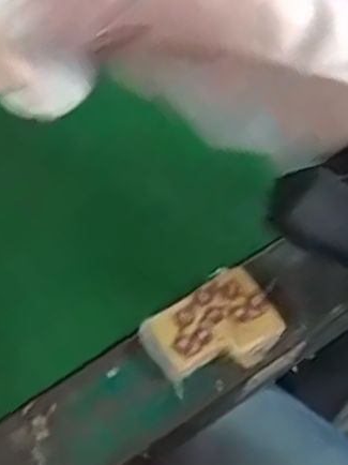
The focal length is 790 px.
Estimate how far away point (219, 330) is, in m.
0.367
